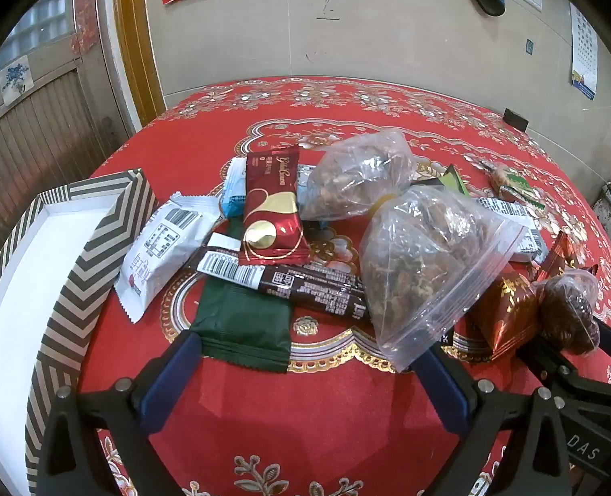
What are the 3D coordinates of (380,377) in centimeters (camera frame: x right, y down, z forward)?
(3.6, 6.0, 10.1)

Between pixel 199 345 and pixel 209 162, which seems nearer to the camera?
pixel 199 345

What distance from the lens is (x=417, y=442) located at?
0.257ft

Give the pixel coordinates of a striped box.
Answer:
[86,273]

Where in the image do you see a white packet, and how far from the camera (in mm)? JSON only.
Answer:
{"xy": [162, 249], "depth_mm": 122}

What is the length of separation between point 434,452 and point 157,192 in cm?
27.3

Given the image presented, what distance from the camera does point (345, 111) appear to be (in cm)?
30.6

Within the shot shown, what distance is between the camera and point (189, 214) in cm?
13.4

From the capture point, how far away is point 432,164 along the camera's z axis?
220 millimetres

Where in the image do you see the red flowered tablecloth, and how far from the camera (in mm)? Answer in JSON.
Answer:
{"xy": [307, 406], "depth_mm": 93}

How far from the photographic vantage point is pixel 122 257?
0.137 meters

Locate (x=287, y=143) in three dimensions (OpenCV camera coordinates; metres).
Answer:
(-0.018, -0.108, 0.237)

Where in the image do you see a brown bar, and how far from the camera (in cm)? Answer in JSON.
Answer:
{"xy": [299, 285], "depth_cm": 11.2}

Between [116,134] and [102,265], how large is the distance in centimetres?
57.2

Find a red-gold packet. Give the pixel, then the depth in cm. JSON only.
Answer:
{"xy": [273, 209], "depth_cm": 12.3}

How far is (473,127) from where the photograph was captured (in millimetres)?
325

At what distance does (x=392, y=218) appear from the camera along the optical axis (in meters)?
0.101

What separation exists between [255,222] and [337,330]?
6.7 centimetres

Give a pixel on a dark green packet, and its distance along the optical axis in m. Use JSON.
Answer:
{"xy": [243, 326], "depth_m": 0.109}

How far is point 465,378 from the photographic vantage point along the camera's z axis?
0.065 meters

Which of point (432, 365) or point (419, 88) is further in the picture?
point (419, 88)

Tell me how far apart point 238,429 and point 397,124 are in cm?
35.1

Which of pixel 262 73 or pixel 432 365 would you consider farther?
pixel 262 73
